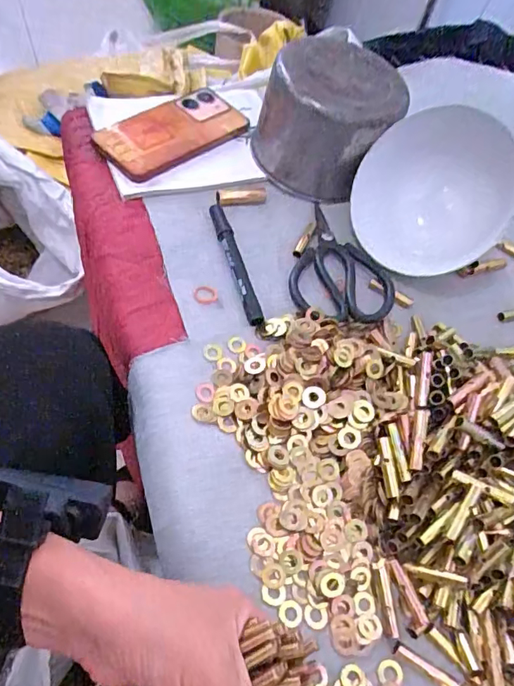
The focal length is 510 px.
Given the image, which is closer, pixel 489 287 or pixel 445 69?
pixel 489 287

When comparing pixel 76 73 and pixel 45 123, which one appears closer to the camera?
pixel 45 123

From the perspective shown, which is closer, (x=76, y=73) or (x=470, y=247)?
(x=470, y=247)

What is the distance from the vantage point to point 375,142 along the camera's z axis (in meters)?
0.487

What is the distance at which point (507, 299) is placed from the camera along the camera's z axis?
504 mm

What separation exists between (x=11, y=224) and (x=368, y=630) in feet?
2.795

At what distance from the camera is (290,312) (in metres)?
0.447

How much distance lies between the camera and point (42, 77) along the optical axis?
945 mm

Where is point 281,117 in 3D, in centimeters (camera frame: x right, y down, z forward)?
(2.2, -21.3, 50.7)

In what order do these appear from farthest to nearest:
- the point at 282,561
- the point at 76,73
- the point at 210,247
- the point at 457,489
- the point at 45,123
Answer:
the point at 76,73 → the point at 45,123 → the point at 210,247 → the point at 457,489 → the point at 282,561

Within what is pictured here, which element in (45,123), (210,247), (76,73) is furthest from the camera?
(76,73)

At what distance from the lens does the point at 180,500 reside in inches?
13.94

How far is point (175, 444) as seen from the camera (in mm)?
371

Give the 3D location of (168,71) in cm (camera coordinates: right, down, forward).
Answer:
(-17.0, -51.1, 100.7)

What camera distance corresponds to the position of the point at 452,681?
31.0 centimetres

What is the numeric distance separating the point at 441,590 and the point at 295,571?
99mm

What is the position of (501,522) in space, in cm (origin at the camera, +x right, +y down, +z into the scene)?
(17.4, 12.8, 35.9)

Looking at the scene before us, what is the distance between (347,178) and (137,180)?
203mm

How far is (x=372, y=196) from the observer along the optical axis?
19.93 inches

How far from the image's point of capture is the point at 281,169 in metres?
0.527

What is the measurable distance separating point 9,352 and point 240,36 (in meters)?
0.955

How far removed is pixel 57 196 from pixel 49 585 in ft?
1.820

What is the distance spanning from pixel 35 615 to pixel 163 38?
124.0cm
